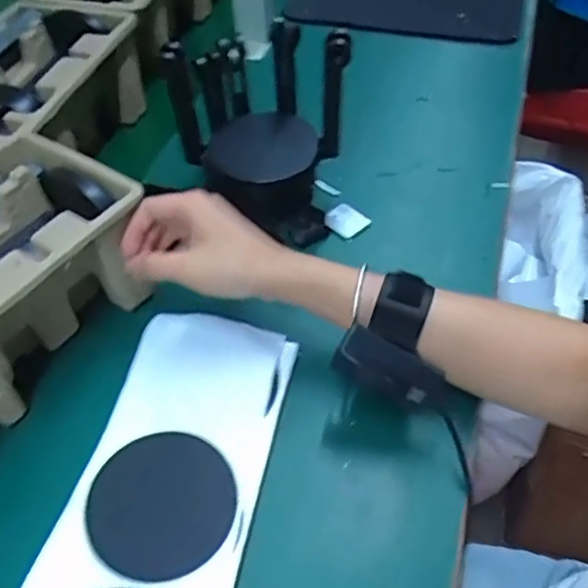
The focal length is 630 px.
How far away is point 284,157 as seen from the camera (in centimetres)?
57.4

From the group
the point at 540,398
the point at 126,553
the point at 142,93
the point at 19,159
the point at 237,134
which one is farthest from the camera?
the point at 142,93

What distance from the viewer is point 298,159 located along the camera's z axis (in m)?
0.565

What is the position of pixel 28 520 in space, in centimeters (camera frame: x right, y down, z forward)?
(-19.5, 16.6, 46.3)

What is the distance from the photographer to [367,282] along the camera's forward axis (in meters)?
0.441

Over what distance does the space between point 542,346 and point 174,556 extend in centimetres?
27.0

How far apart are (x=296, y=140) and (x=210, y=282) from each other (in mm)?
203

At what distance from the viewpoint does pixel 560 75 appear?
1257 millimetres

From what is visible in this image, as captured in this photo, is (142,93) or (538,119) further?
(538,119)

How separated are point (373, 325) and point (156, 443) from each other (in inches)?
6.68

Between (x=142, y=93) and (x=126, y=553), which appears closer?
(x=126, y=553)

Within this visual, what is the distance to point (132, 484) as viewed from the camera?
1.337 ft

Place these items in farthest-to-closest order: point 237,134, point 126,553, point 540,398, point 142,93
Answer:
point 142,93
point 237,134
point 540,398
point 126,553

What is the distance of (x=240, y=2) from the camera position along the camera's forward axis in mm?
743

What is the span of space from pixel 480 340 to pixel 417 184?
22.2 centimetres

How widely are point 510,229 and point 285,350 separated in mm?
593

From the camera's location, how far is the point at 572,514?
39.93 inches

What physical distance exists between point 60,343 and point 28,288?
0.097m

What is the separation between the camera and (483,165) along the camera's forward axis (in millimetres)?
620

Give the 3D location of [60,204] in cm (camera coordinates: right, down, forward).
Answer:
(-18.4, -7.0, 49.3)

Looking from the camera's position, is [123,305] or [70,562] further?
[123,305]

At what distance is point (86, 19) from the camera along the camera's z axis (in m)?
0.642

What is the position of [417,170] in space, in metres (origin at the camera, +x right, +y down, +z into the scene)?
(0.121, -0.122, 0.617)
